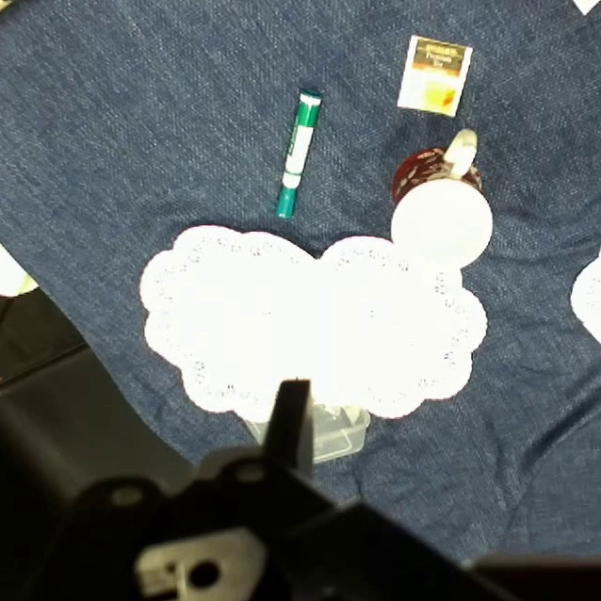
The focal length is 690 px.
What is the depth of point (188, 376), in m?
0.845
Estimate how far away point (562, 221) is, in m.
0.744
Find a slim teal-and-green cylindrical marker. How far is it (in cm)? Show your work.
Position in the image: (308, 99)
Endpoints: (283, 218), (311, 92)
Apparent size = √((311 - 283)² + (218 - 92)²) = 129 px
Real size ≈ 13.4 cm
Distance from the camera = focal length · real size / apparent size = 690 · 13.4 / 129 = 71.7 cm
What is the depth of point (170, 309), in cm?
79.6
